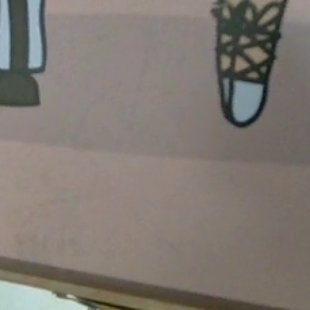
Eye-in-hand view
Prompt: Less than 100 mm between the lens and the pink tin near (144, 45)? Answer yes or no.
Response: Yes

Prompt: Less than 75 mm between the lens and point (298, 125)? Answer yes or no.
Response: Yes

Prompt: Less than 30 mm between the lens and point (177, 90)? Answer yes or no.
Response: No

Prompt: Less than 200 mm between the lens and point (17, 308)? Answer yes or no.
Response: Yes

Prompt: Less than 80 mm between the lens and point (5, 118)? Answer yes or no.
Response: Yes

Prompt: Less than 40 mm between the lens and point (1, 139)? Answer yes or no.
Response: No

